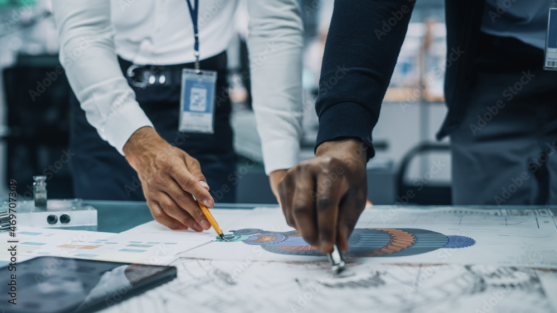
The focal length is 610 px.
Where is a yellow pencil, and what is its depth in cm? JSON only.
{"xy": [211, 220], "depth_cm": 100.1}
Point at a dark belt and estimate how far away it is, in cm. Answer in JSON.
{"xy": [167, 71], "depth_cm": 135.7}
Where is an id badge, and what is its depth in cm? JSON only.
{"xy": [197, 101], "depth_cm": 136.2}
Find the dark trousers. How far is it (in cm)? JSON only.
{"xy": [164, 118], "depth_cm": 138.3}
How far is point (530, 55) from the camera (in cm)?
121.1
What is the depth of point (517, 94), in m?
1.266
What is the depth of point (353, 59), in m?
0.951
